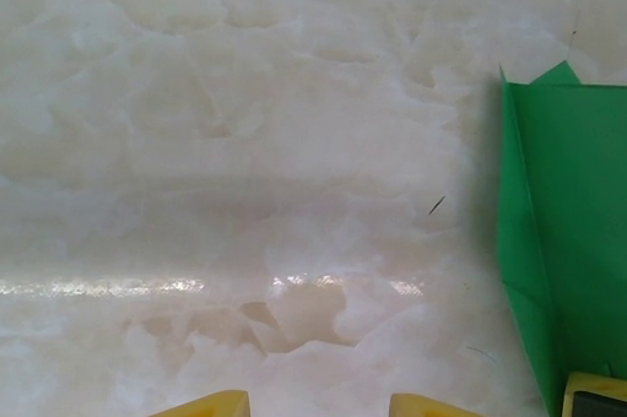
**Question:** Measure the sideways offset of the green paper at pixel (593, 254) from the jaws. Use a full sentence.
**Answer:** The lateral move that lines the hand up with the green paper at pixel (593, 254) is 4.3 inches right.

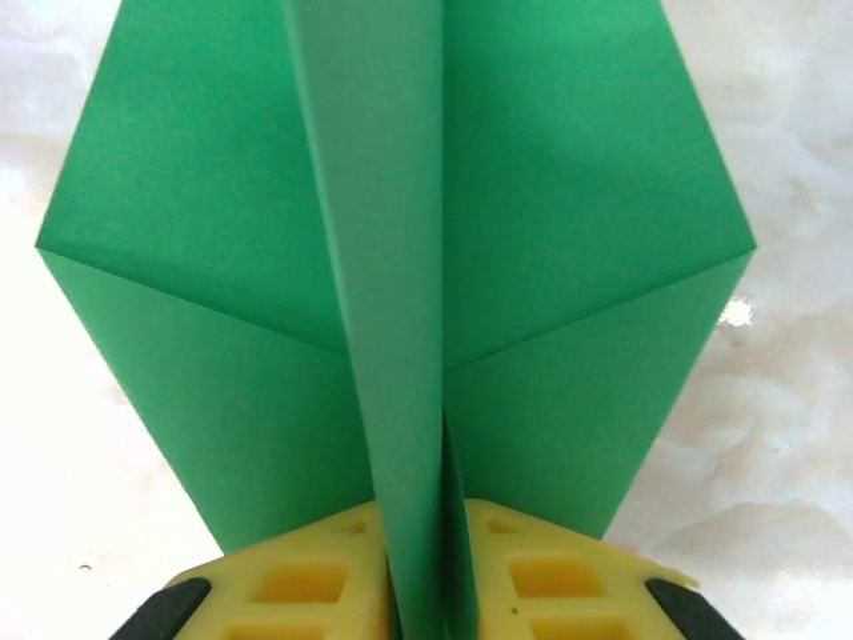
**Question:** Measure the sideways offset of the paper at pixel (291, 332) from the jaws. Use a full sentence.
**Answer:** The lateral move that lines the hand up with the paper at pixel (291, 332) is 0.9 inches left.

